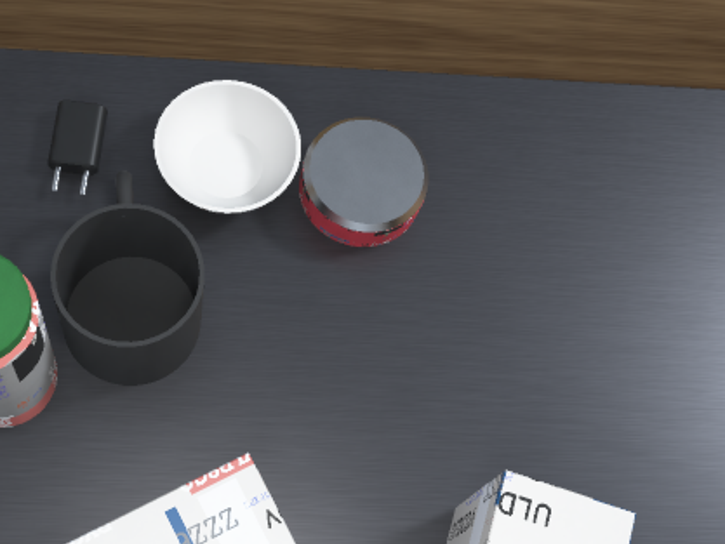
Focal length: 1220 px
camera depth of the charger seen at [77, 141] ... 0.809m
estimated 3D distance, the point at [228, 51] to the charger seen at [77, 141] ... 0.433m
3D distance between the point at [98, 296] and the bowl seen at [226, 146] ... 0.140m
Distance (the point at [133, 524], the can seen at [362, 181]) ... 0.271m
the can seen at [362, 181] camera depth ... 0.810m
more remote of the point at [58, 258] and the bowl seen at [226, 146] ... The bowl seen at [226, 146]
straight-line distance the point at [159, 478] to the point at [499, 291] ... 0.262m
the point at [499, 291] observed depth ... 0.836m
